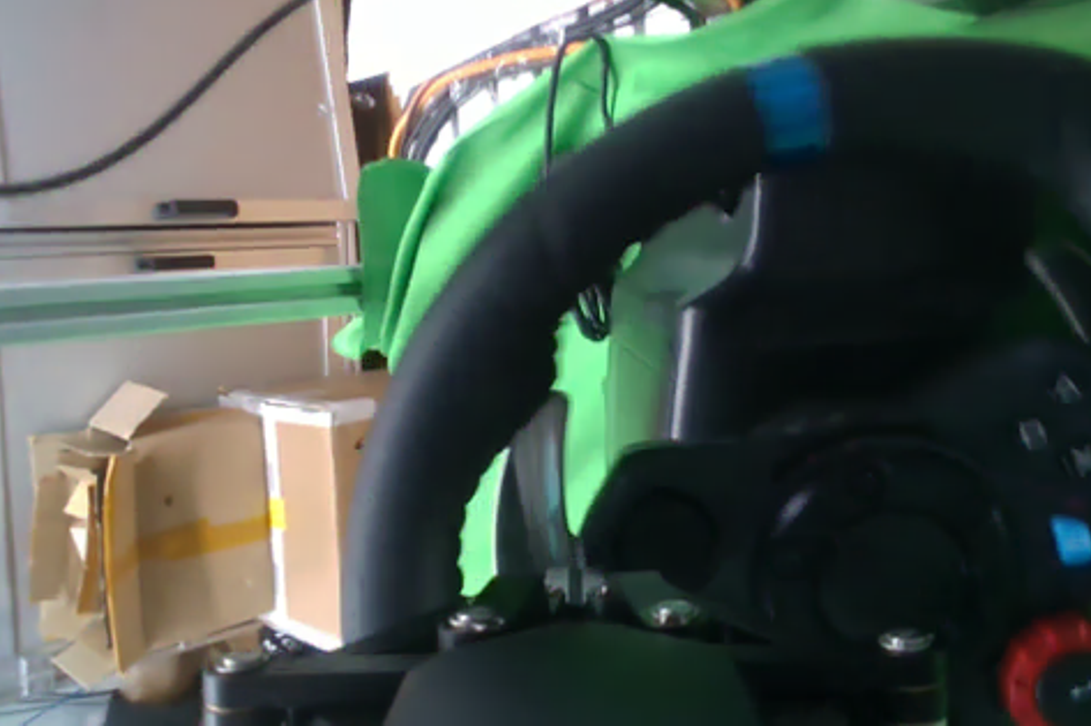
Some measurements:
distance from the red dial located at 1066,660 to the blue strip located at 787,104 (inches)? 6.2in.
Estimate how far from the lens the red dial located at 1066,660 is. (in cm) 26.3cm.
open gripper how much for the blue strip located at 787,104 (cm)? 1.6cm.
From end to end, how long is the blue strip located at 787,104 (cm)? 2.3cm.
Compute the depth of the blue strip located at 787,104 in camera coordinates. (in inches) 9.2in.
